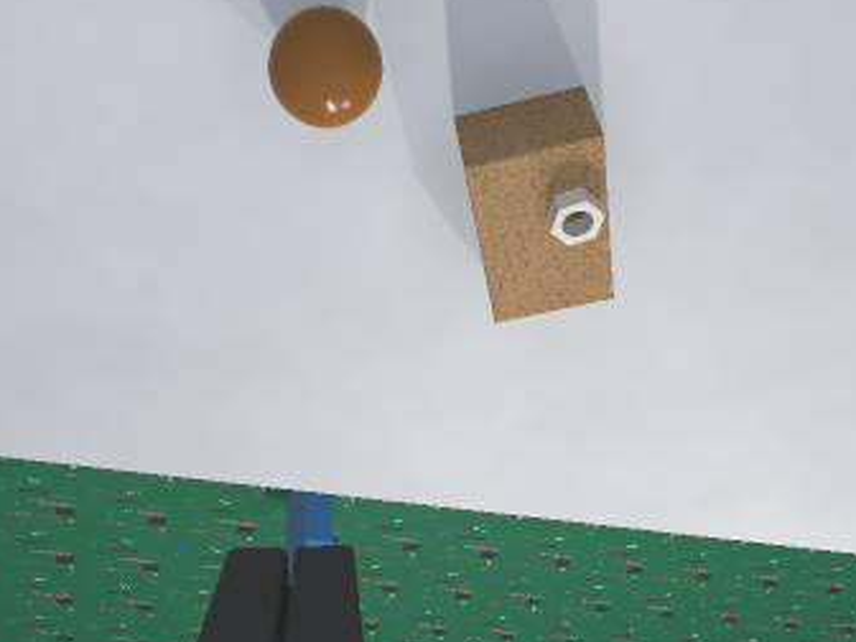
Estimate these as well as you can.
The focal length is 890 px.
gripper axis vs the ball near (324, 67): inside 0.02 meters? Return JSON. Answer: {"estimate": false}
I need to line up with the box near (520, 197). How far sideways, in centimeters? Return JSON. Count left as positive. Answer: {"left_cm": -7.1}
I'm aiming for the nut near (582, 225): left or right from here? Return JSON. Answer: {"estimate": "right"}
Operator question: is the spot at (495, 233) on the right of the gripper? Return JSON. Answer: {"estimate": true}
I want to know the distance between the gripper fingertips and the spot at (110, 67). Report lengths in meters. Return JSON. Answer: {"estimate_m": 0.306}
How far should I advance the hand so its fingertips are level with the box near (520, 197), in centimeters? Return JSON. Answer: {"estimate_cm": 27.3}
